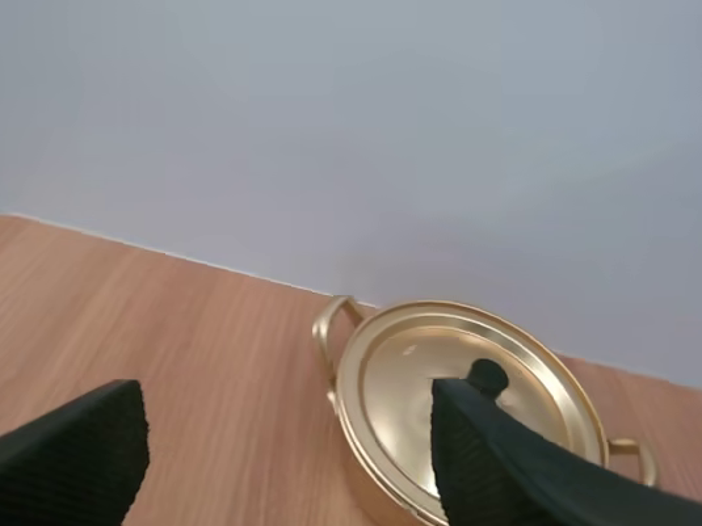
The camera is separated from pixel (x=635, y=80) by three hundred twenty-seven millimetres.
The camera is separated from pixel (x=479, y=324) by three hundred sixty-five millimetres.
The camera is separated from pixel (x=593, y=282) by four hundred twenty-three millimetres.
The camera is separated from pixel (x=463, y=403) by one hundred one millimetres.
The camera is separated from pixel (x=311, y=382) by three hundred eighty-eight millimetres.
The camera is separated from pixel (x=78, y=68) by three hundred sixty-one millimetres.
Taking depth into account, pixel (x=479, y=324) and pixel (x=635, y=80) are one hundred eighty-eight millimetres apart.
